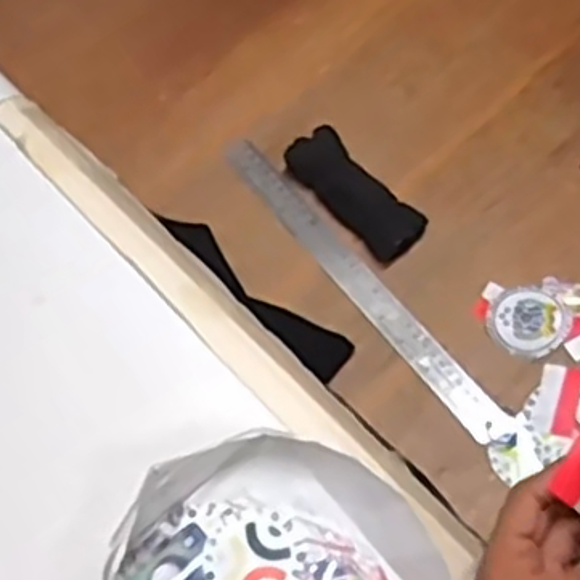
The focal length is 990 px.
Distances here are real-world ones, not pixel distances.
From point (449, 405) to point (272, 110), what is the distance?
304 mm

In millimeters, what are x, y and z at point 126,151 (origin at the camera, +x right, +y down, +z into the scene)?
(-136, -116, 841)

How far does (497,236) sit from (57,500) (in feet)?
1.348

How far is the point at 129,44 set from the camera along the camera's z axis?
0.913m

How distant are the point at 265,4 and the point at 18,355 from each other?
1.477ft

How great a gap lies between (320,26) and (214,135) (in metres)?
0.152

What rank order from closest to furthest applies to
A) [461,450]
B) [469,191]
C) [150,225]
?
[150,225]
[461,450]
[469,191]

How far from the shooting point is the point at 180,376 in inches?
23.68

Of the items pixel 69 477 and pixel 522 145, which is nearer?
pixel 69 477

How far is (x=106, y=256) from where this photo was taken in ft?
2.070

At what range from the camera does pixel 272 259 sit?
0.807 metres

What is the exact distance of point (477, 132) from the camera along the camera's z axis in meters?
0.829

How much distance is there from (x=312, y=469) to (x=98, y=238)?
202 millimetres

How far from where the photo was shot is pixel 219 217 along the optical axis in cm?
81.8

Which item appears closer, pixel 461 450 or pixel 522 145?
pixel 461 450

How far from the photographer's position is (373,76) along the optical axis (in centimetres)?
87.9

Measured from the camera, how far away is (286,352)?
2.027 feet

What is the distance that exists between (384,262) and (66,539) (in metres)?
0.343

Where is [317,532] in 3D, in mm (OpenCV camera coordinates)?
(16, 136, 553)

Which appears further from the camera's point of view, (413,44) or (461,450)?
(413,44)

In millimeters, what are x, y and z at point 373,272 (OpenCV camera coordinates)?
(68, -14, 796)

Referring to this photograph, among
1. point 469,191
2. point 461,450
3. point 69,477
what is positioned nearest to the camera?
point 69,477

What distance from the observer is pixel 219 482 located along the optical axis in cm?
56.4
